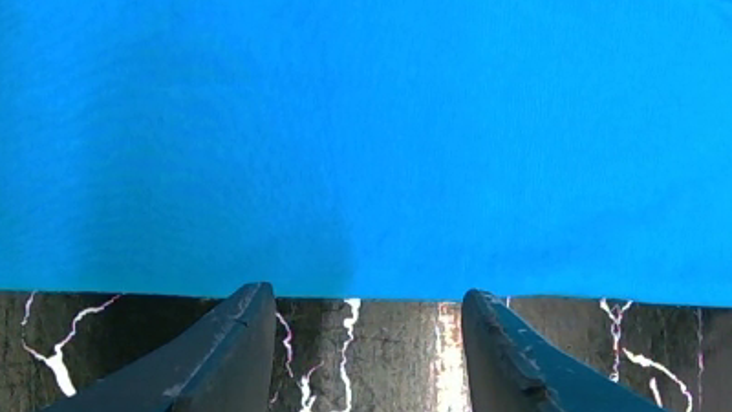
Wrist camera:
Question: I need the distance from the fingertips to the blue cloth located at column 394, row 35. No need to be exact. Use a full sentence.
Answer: The straight-line distance between the gripper tips and the blue cloth located at column 394, row 35 is 10 cm.

